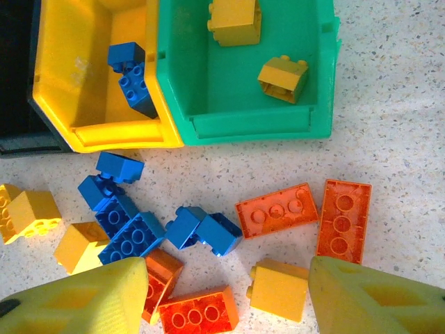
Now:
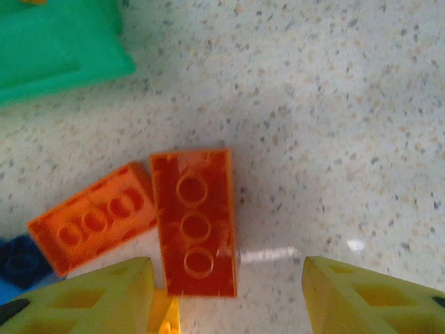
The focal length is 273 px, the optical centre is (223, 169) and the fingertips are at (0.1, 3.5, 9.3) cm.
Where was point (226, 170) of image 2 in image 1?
[368, 196]
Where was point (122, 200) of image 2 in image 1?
[295, 203]
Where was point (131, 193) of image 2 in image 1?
[302, 200]
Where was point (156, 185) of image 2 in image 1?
[326, 195]
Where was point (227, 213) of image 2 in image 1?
[363, 221]
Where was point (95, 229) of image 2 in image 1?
[274, 217]
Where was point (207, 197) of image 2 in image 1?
[353, 209]
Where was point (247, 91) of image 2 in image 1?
[380, 159]
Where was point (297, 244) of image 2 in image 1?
[398, 257]
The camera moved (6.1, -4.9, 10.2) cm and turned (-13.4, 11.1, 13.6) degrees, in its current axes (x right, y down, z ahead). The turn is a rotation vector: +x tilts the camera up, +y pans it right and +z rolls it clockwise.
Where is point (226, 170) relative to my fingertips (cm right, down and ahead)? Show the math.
Match in image 1: (368, 196)
Lens distortion: small
With the camera's turn undone = (368, 196) rotated by (13.4, -11.1, -13.6) degrees = (303, 106)
Shift in x = 303 − 226 = 77 px
Pixels from centre = 303 − 223 = 80 px
Depth = (focal length × move right − pixels from centre × move ahead) ÷ shift = (273 × 6.1 − 80 × 10.2) ÷ 77 = (1665.3 − 816) ÷ 77 = 849.3 ÷ 77 = 11.0 cm
Right of the camera = (x − centre x) × depth ÷ focal length = (226 − 223) × 11.0 ÷ 273 = 0.1 cm
Down from the camera = (y − centre y) × depth ÷ focal length = (170 − 169) × 11.0 ÷ 273 = 0.0 cm
From the fingertips = (right, down, depth) − fingertips = (0.1, 0.0, 11.0) − (0.1, 3.5, 9.3) = (0.0, -3.5, 1.7) cm
Is that point where the fingertips would close? no
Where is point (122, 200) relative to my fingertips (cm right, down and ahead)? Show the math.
Match in image 1: (295, 203)
Lens distortion: small
With the camera's turn undone = (295, 203) rotated by (13.4, -11.1, -13.6) degrees = (239, 128)
Shift in x = 239 − 122 = 117 px
Pixels from centre = 239 − 223 = 16 px
Depth = (focal length × move right − pixels from centre × move ahead) ÷ shift = (273 × 6.1 − 16 × 10.2) ÷ 117 = (1665.3 − 163.2) ÷ 117 = 1502.1 ÷ 117 = 12.8 cm
Right of the camera = (x − centre x) × depth ÷ focal length = (122 − 223) × 12.8 ÷ 273 = -4.7 cm
Down from the camera = (y − centre y) × depth ÷ focal length = (200 − 169) × 12.8 ÷ 273 = 1.5 cm
From the fingertips = (right, down, depth) − fingertips = (-4.7, 1.5, 12.8) − (0.1, 3.5, 9.3) = (-4.8, -2.0, 3.5) cm
Is that point where the fingertips would close? no
